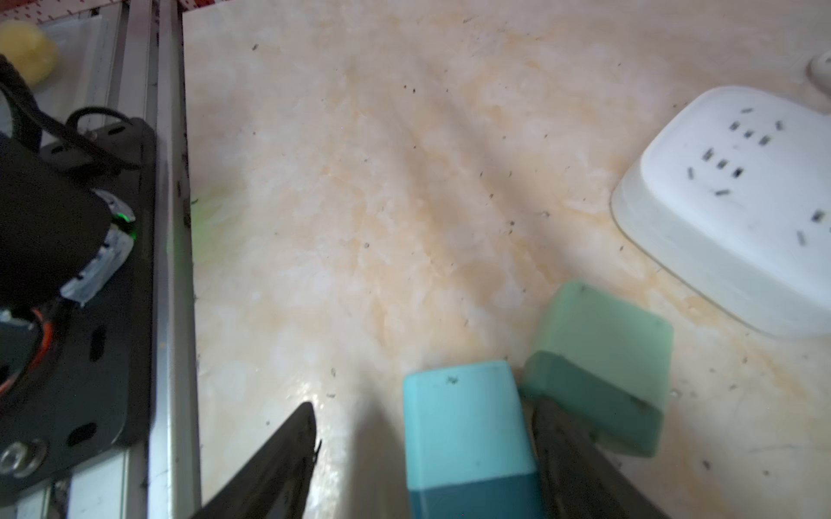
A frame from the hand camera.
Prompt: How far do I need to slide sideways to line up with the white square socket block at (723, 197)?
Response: 12.7 centimetres right

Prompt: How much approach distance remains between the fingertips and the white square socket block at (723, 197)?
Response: 5.4 centimetres

